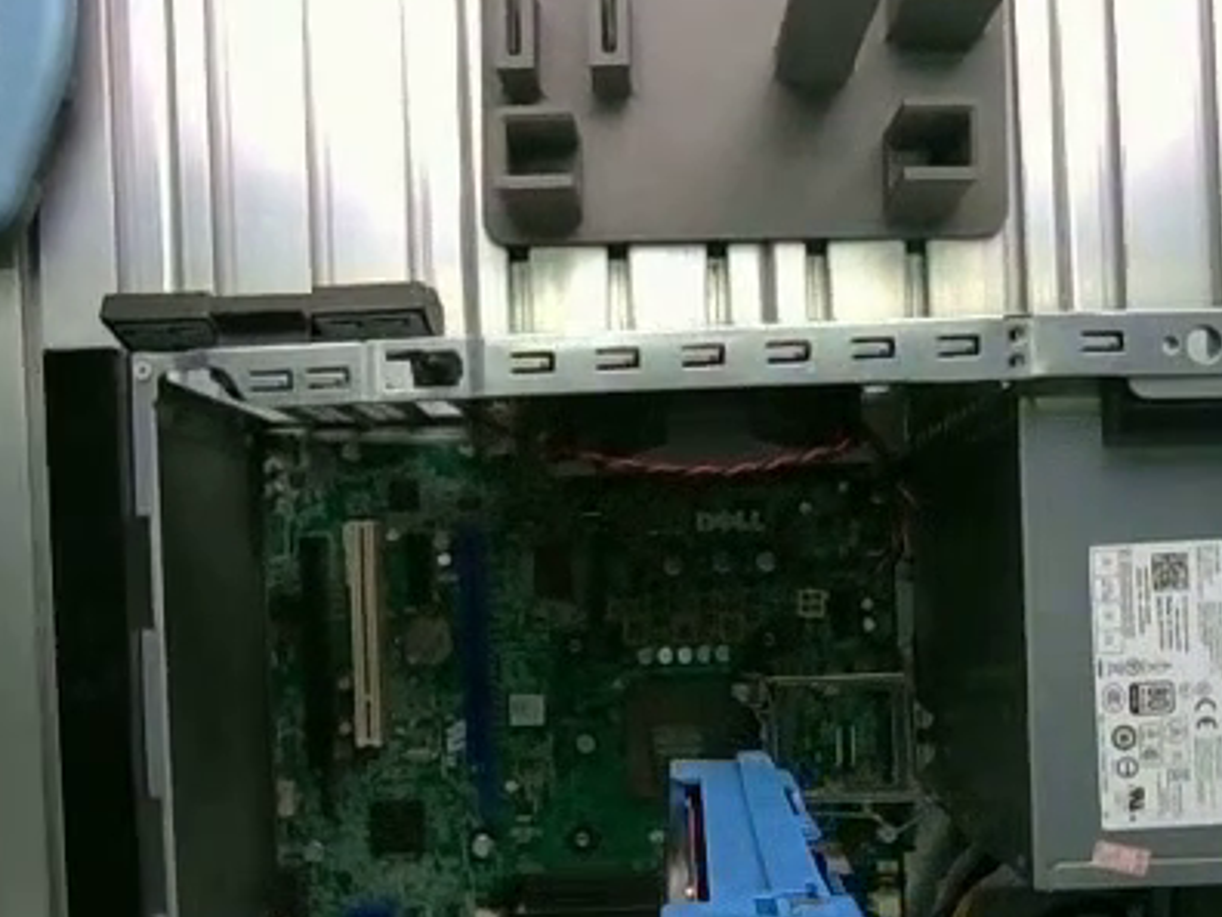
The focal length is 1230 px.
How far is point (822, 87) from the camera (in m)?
0.483
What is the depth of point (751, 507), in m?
0.471
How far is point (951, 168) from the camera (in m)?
0.446
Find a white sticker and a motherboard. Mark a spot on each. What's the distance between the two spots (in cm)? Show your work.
White sticker: pixel (1167, 603), depth: about 33.1 cm
Motherboard: pixel (510, 634), depth: about 47.3 cm
Difference across the image: about 19.6 cm
Depth difference = 47.3 - 33.1 = 14.2 cm
Straight-line distance = sqrt(difference across the image^2 + depth difference^2) = sqrt(19.6^2 + 14.2^2) = 24.2 cm
